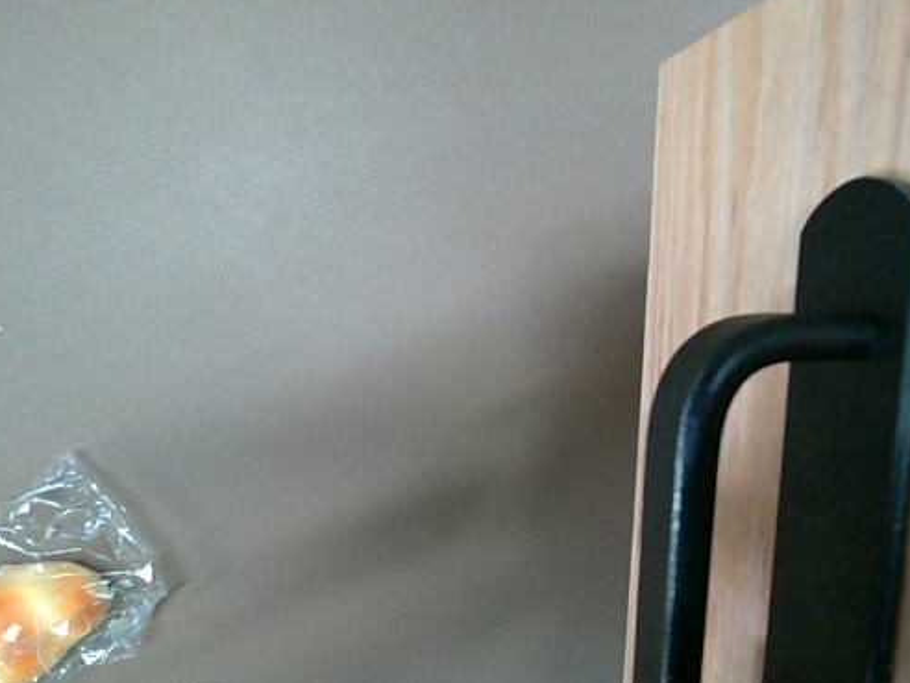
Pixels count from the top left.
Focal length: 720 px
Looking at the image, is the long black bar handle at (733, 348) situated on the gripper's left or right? right
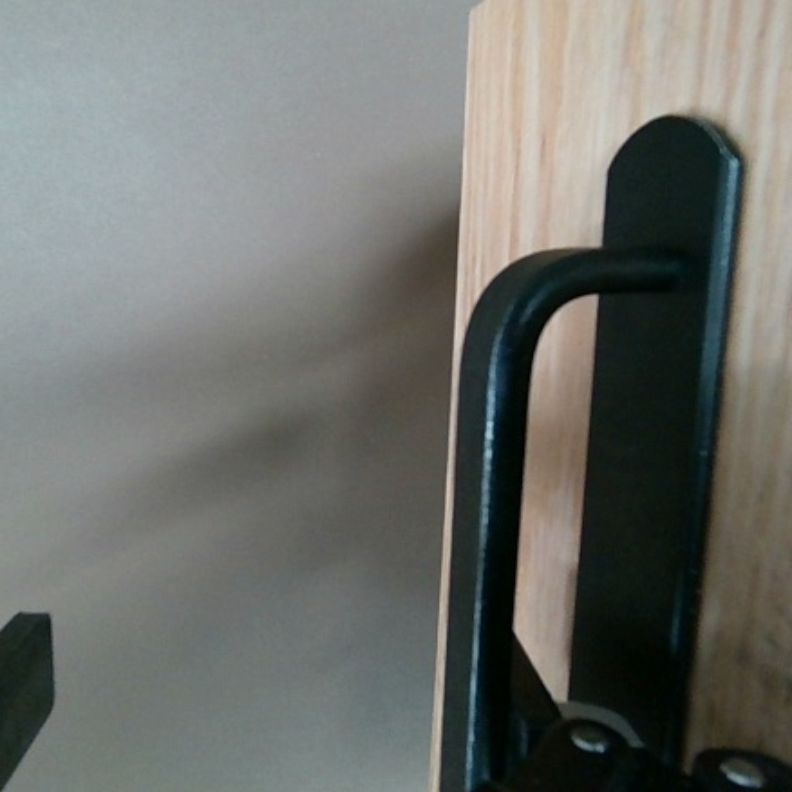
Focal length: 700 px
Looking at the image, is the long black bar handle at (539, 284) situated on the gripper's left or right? right
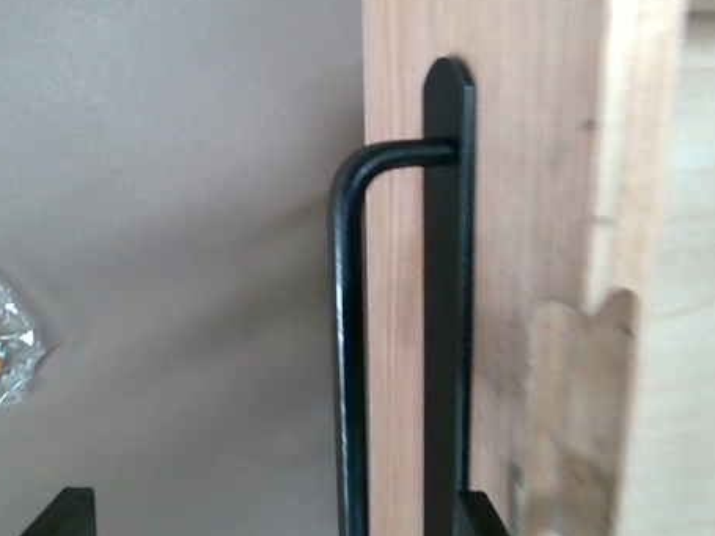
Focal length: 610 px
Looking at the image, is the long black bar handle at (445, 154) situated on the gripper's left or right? right
